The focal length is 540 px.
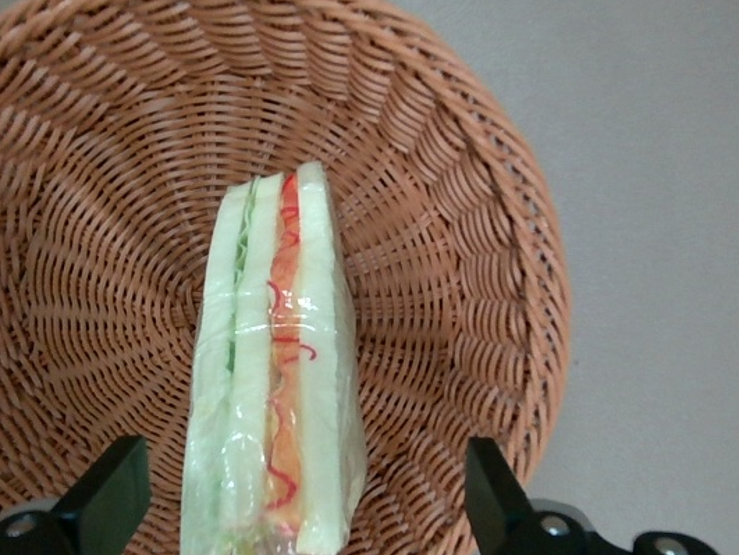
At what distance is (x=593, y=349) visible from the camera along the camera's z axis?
27.5 cm

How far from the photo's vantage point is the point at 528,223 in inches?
8.19

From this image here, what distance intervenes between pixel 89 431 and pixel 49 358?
0.141ft

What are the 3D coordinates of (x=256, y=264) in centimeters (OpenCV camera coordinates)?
(-4.2, -0.5, 19.9)

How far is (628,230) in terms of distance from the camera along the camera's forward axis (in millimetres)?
264

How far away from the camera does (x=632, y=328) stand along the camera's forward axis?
0.273 m

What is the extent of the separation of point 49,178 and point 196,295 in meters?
0.090

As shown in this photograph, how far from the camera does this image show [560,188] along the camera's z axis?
261 mm

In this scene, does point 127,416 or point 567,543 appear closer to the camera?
point 567,543

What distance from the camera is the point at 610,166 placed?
25.9 centimetres

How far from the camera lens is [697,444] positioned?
0.283m

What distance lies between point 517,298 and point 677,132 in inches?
4.68

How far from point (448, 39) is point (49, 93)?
179 millimetres

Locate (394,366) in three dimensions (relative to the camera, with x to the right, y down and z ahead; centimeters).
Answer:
(1.2, 4.3, 26.1)

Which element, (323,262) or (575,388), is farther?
(575,388)

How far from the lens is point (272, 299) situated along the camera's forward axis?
19.1 cm
